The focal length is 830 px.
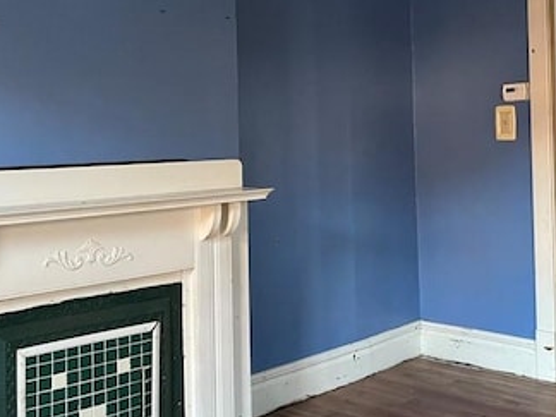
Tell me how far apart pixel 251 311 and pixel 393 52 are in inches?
63.5

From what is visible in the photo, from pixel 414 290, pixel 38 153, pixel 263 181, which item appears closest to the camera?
pixel 38 153

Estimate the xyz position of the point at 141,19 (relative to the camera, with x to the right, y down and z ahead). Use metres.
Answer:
(-0.48, -0.67, 2.97)

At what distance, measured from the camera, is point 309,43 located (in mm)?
3979

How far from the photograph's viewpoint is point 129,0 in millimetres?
2931

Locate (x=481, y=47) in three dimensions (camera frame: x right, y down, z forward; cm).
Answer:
(105, -84, 416)

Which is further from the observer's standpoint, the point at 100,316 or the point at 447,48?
the point at 447,48

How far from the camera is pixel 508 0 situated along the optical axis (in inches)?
157

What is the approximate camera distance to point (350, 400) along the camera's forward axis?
3946mm

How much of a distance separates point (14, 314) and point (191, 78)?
3.40ft

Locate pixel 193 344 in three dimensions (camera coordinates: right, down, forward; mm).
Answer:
(-300, 486, 3083)

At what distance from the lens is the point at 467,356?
4.39m

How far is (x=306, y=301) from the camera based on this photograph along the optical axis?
4033mm

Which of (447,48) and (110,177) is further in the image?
(447,48)

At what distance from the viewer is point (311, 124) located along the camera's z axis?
4.01 meters

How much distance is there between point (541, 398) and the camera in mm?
3804

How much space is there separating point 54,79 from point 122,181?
40 centimetres

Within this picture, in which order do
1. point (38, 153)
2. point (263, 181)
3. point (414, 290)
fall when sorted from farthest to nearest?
point (414, 290)
point (263, 181)
point (38, 153)

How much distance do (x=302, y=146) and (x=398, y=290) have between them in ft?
3.43

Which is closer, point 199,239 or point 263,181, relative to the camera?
point 199,239

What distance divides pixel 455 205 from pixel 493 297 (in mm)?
529

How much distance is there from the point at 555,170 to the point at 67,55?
2372mm

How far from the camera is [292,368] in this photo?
396 cm
